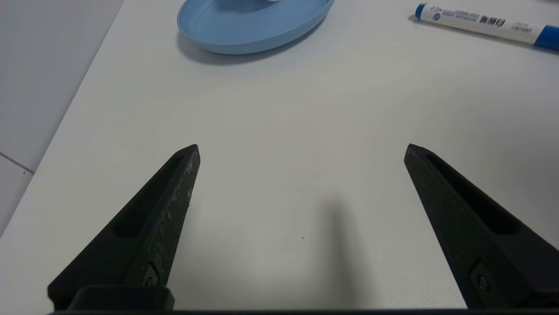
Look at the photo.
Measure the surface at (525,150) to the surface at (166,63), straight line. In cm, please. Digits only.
35.6

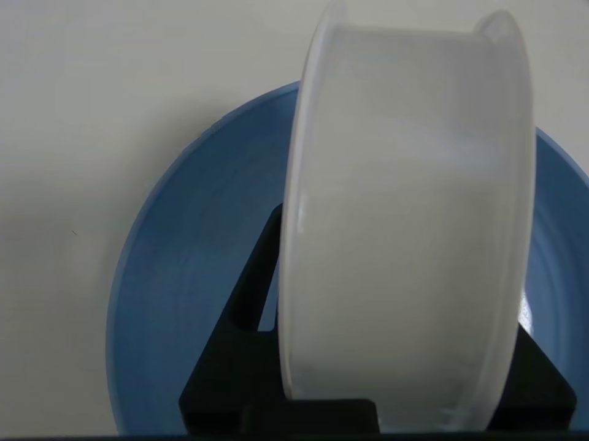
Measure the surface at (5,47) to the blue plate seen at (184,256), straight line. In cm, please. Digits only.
14.8

